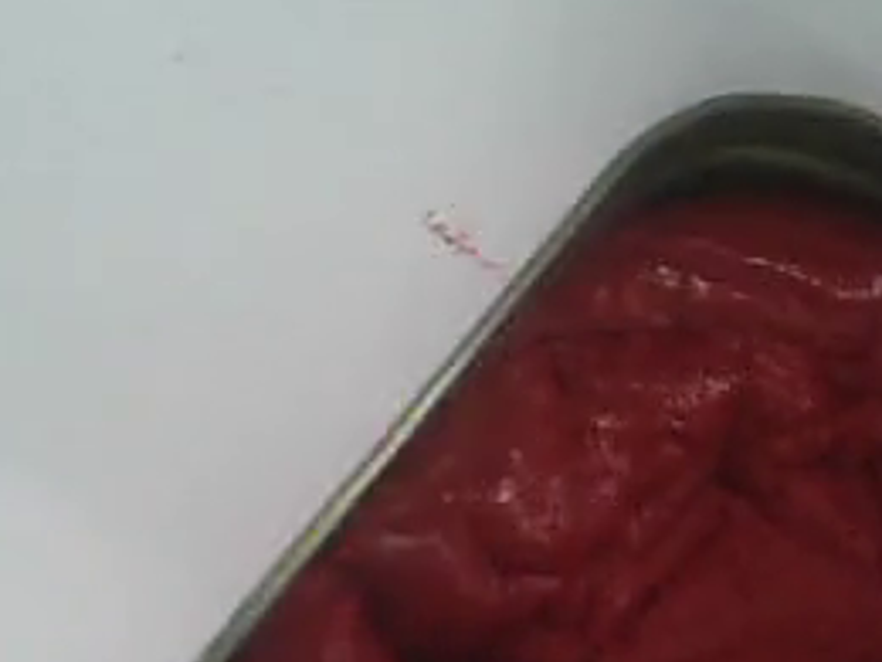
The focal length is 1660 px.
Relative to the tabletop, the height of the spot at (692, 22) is 0.0cm.
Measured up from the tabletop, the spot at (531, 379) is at 1.7cm.
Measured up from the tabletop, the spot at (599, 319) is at 1.7cm.
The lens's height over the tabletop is 19.4cm.
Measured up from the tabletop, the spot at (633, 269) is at 1.6cm.
